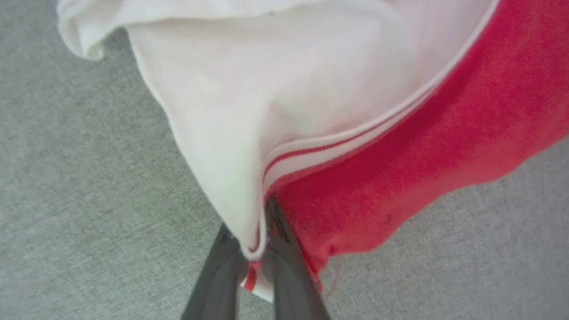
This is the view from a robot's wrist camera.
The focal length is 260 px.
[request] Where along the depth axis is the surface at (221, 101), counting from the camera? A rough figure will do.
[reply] around 9 centimeters
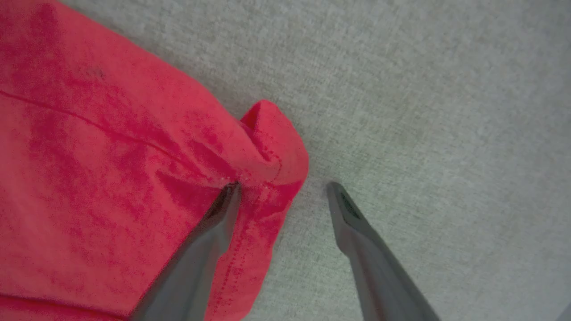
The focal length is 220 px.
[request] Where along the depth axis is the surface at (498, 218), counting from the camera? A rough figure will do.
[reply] around 12 centimeters
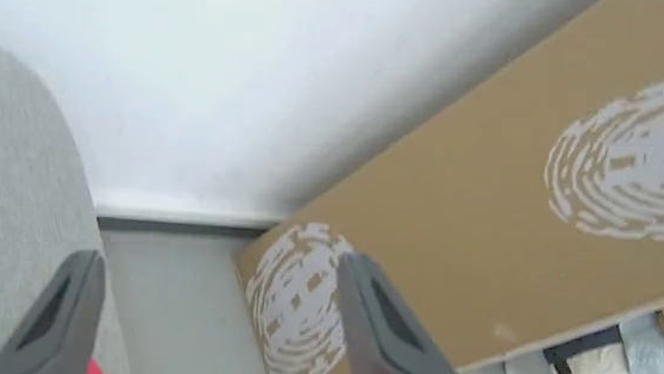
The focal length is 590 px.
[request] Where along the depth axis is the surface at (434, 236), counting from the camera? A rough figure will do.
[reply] around 61 centimeters
